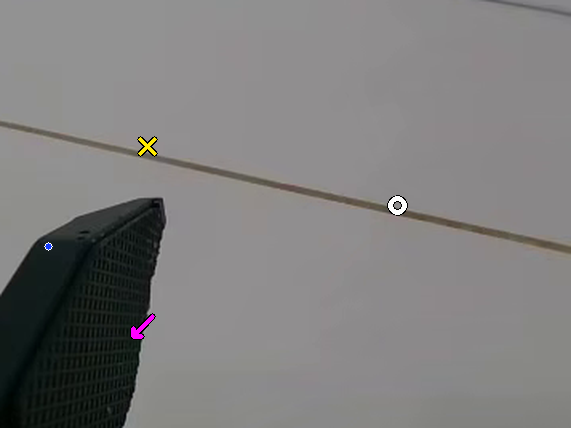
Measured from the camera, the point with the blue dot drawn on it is 75 millimeters away.
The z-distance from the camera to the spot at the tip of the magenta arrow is 91 millimeters.
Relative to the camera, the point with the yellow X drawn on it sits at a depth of 261 millimeters.
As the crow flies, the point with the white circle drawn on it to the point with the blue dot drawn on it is 186 millimeters.
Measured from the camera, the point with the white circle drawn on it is 246 millimeters away.
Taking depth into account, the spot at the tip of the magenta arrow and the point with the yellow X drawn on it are 180 millimeters apart.
